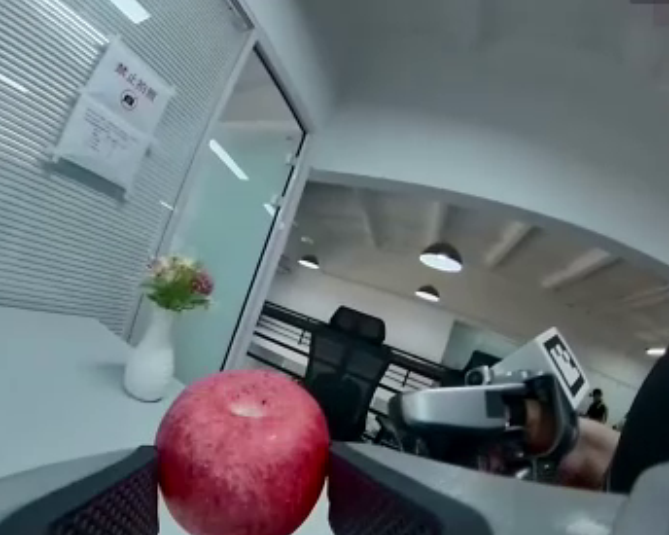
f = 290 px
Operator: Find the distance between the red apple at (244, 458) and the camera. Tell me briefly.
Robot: It's roughly 0.07 m from the lens.
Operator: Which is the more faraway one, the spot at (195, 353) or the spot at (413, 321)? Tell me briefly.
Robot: The spot at (413, 321) sits farther back.
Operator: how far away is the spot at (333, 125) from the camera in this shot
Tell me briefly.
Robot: It's roughly 2.43 m from the lens.
